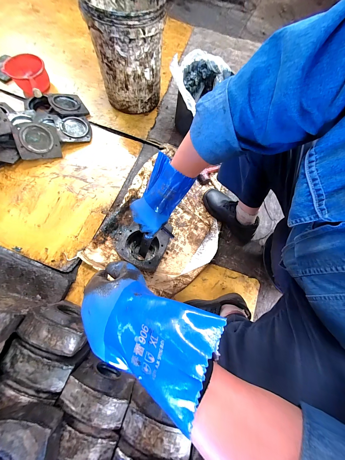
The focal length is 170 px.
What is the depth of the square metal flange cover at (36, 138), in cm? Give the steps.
Endpoints: (14, 141), (59, 141)
Physical size ≈ 20.3 cm
Size in pixels = 59 - 14 = 45 px
Distance from the camera = focal length × physical size / size in pixels = 170 × 20.3 / 45 = 76.7 cm
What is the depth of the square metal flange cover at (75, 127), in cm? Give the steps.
Endpoints: (56, 129), (91, 129)
Physical size ≈ 16.6 cm
Size in pixels = 91 - 56 = 35 px
Distance from the camera = focal length × physical size / size in pixels = 170 × 16.6 / 35 = 80.6 cm
